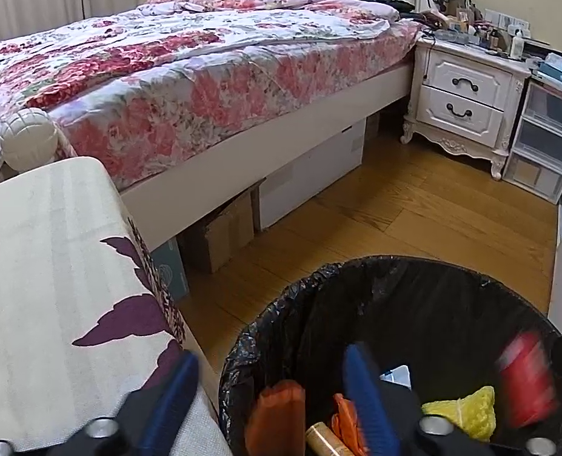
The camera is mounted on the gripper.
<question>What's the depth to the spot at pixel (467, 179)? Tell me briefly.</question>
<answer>1.525 m.</answer>
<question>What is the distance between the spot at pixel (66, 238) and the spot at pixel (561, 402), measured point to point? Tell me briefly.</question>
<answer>Best guess: 0.380 m.</answer>
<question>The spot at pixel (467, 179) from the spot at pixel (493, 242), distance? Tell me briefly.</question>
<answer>approx 0.436 m</answer>
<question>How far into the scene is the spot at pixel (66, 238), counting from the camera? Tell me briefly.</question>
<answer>Approximately 0.216 m.</answer>
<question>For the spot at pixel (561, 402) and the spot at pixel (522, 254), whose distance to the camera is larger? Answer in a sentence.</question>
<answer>The spot at pixel (522, 254) is farther.</answer>
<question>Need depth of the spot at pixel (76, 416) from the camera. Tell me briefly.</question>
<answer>0.124 m, roughly.</answer>
